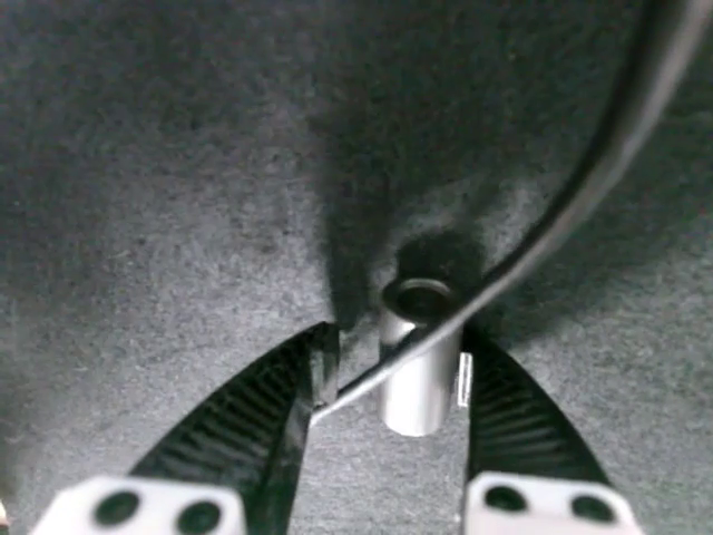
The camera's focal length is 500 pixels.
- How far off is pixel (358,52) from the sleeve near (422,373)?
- I'd say 7.3 centimeters.
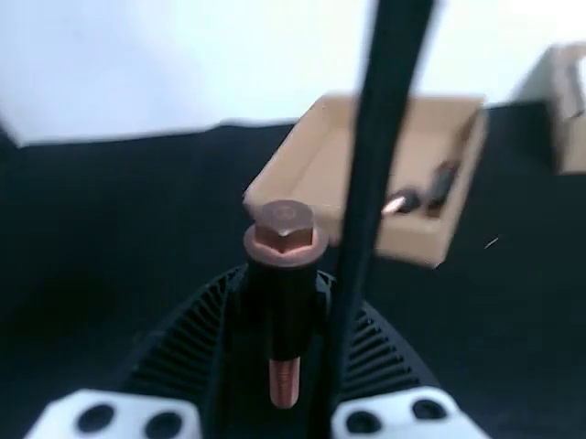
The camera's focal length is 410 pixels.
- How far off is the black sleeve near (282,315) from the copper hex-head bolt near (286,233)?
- I'd say 2.5 centimeters.
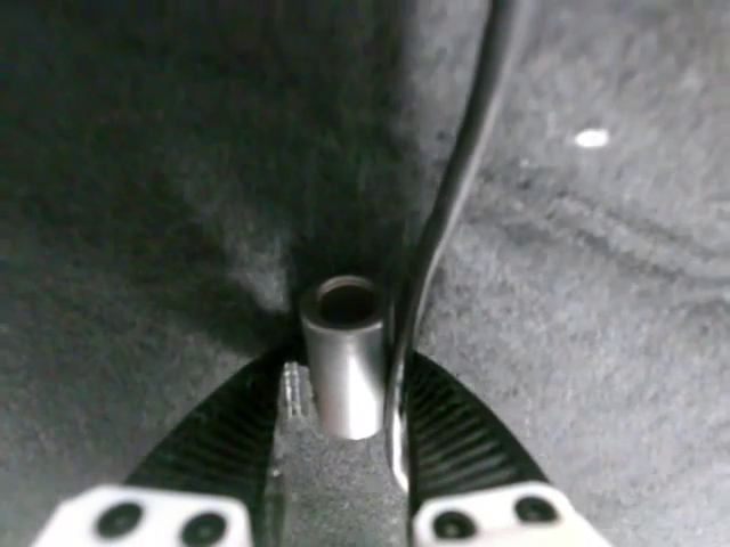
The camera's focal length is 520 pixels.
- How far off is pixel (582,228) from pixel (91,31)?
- I'd say 9.7 centimeters.
